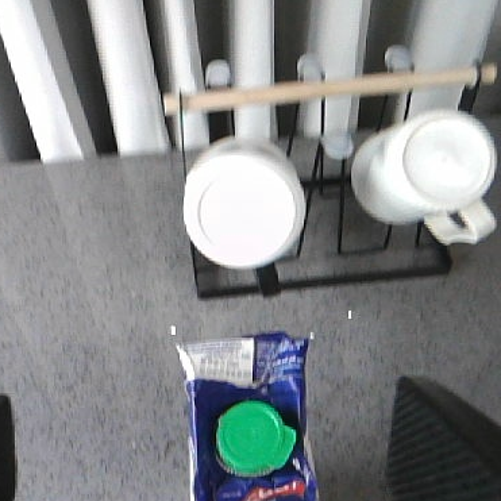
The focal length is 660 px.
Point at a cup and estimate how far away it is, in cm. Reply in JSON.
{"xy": [426, 168], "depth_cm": 48.6}
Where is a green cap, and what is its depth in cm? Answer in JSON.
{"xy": [254, 440], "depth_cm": 30.3}
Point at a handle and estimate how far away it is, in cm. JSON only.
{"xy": [480, 222], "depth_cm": 49.6}
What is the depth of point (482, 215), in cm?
49.7
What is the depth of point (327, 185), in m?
0.671
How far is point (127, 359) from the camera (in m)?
0.562
